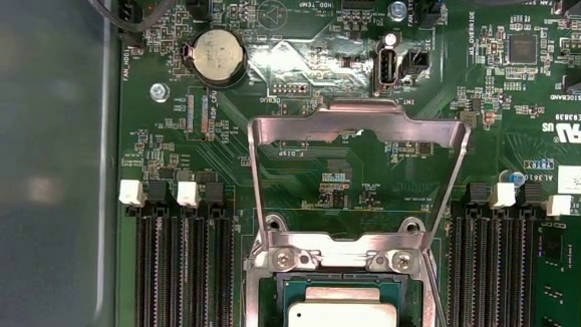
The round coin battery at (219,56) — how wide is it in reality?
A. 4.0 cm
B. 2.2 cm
B
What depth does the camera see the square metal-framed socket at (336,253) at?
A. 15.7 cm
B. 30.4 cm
A
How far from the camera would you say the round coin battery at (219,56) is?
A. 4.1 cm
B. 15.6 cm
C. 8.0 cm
B
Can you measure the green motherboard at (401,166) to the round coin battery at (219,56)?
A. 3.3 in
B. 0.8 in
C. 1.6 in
A
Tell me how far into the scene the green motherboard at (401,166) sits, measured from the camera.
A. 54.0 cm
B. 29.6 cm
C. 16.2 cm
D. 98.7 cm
C
